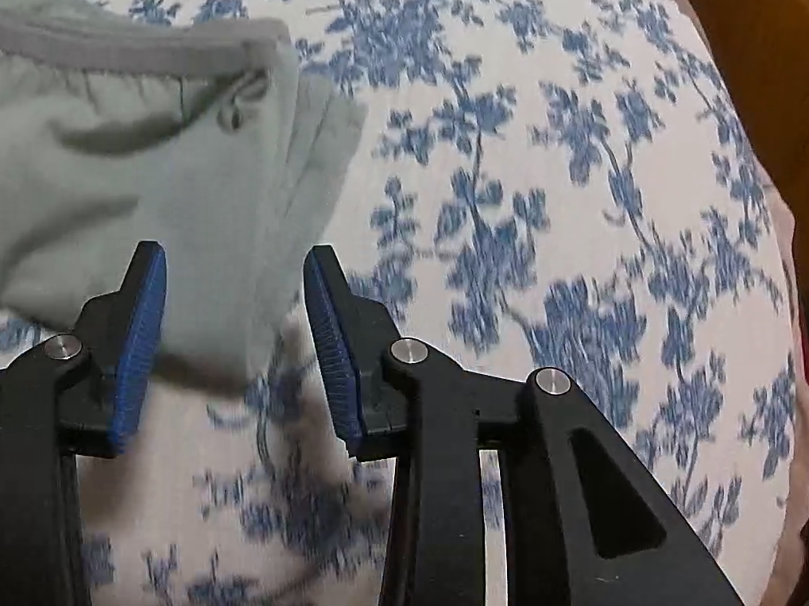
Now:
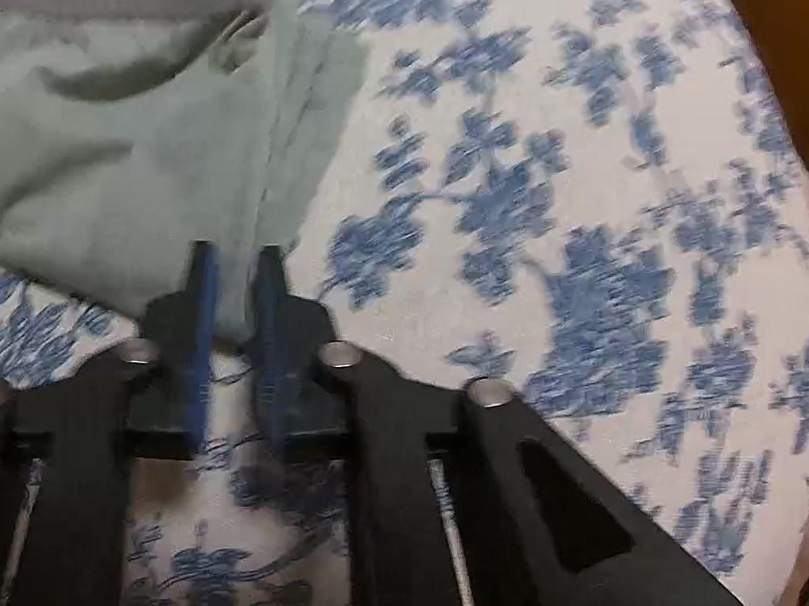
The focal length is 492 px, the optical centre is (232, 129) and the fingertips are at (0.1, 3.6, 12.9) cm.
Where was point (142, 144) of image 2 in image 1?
[149, 200]
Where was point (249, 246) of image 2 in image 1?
[254, 301]
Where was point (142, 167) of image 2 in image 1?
[150, 222]
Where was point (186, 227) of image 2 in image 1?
[191, 282]
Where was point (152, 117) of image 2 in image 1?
[159, 173]
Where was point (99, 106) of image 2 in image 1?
[107, 161]
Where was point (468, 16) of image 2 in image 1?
[459, 75]
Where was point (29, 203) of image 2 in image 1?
[38, 254]
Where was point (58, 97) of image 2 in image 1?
[67, 151]
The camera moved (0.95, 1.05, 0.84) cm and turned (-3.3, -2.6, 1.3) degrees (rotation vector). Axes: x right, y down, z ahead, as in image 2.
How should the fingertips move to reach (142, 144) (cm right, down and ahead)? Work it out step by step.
In image 1: (149, 200)
Lens distortion: small
With the camera's turn undone = (149, 200) rotated by (3.3, 2.6, -1.3) degrees = (174, 172)
Disparity in x = 174 - 142 = 32 px
Pixels from centre = 174 - 232 = -58 px
Depth = (focal length × move right - pixels from centre × move ahead) / disparity = (492 × 0.95 - (-58) × 0.84) / 32 = (467.4 - (-48.72)) / 32 = 516.12 / 32 = 16.1 cm
Right of the camera = (x - centre x) × depth / focal length = (142 - 232) × 16.1 / 492 = -2.9 cm
Down from the camera = (y - centre y) × depth / focal length = (144 - 129) × 16.1 / 492 = 0.5 cm
Offset = (right, down, depth) - fingertips = (-2.9, 0.5, 16.1) - (0.1, 3.6, 12.9) = (-3.0, -3.1, 3.2) cm
Between the fingers? no
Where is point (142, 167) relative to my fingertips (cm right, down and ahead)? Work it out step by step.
In image 1: (150, 222)
Lens distortion: small
With the camera's turn undone = (150, 222) rotated by (3.3, 2.6, -1.3) degrees = (175, 194)
Disparity in x = 175 - 142 = 33 px
Pixels from centre = 175 - 232 = -57 px
Depth = (focal length × move right - pixels from centre × move ahead) / disparity = (492 × 0.95 - (-57) × 0.84) / 33 = (467.4 - (-47.88)) / 33 = 515.28 / 33 = 15.6 cm
Right of the camera = (x - centre x) × depth / focal length = (142 - 232) × 15.6 / 492 = -2.9 cm
Down from the camera = (y - centre y) × depth / focal length = (167 - 129) × 15.6 / 492 = 1.2 cm
Offset = (right, down, depth) - fingertips = (-2.9, 1.2, 15.6) - (0.1, 3.6, 12.9) = (-3.0, -2.4, 2.7) cm
Between the fingers? no
